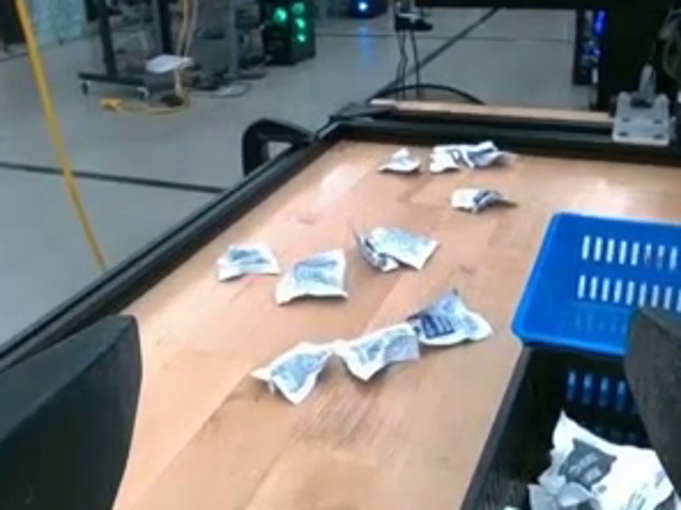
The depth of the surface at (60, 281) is 83.5 in.
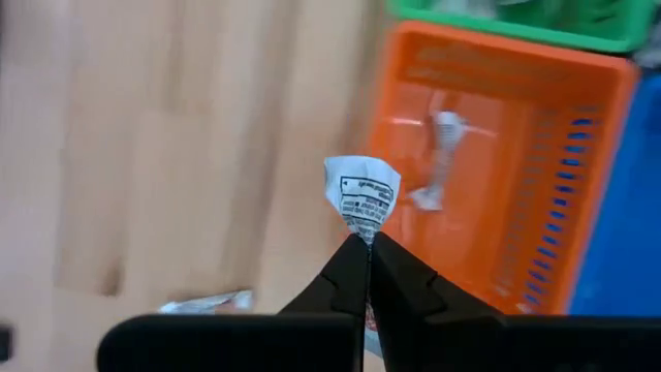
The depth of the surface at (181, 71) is 8.0 in.
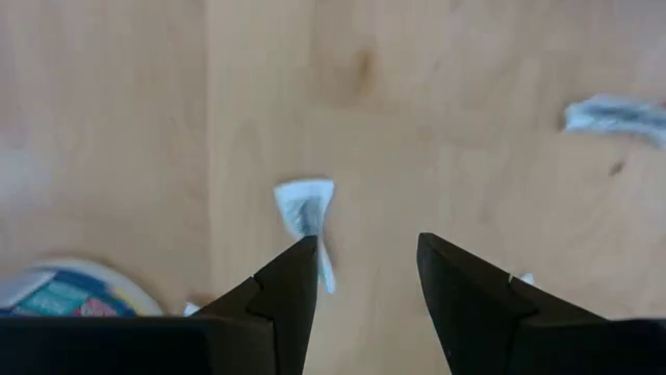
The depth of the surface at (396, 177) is 6.6 in.
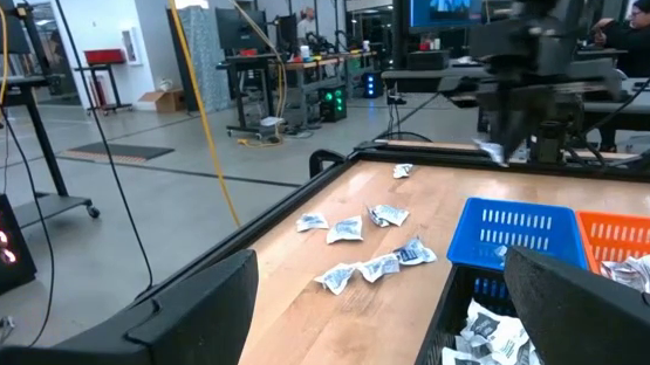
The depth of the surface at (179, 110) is 193.6 in.
